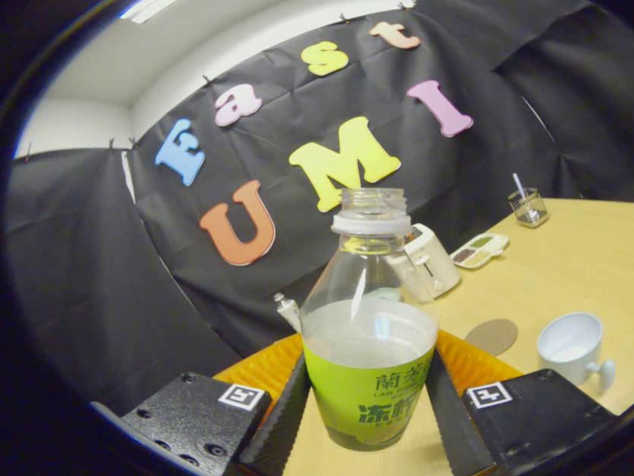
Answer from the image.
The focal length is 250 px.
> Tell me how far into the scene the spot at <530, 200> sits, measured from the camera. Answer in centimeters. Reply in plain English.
48.9cm from the camera.
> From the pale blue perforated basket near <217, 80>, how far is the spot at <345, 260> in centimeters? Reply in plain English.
No pale blue perforated basket in view, so I can't say.
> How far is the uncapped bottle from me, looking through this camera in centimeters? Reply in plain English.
The uncapped bottle sits about 8.0cm away.
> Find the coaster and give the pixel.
<492, 336>
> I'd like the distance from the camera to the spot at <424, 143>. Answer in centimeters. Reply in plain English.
It's 75.3cm away.
